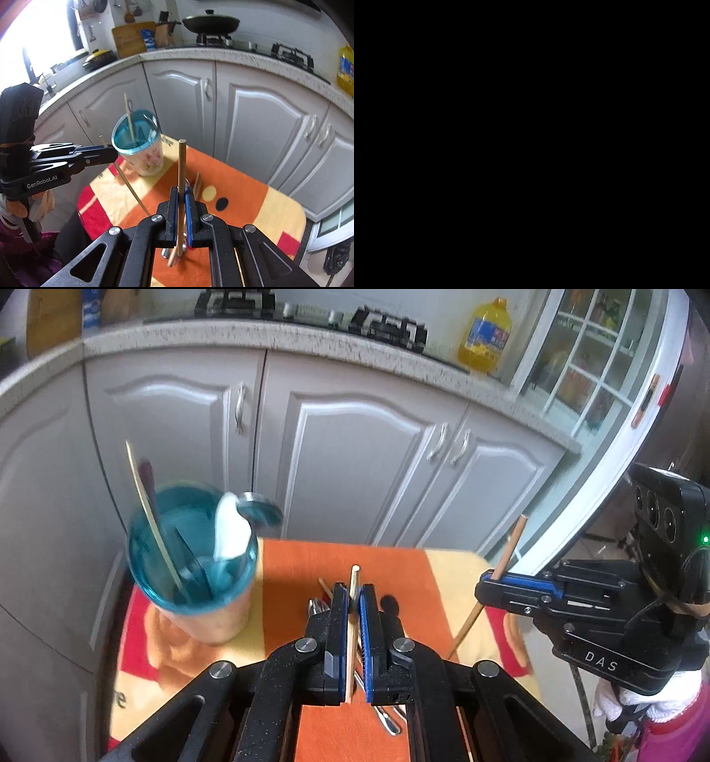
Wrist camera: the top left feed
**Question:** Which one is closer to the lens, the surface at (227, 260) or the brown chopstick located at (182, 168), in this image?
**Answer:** the surface at (227, 260)

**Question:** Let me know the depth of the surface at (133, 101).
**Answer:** 73.8 centimetres

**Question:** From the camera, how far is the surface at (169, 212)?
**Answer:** 8.6 centimetres

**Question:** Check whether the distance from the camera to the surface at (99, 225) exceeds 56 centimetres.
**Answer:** nope

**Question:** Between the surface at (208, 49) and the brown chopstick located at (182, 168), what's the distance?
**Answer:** 49.8 centimetres

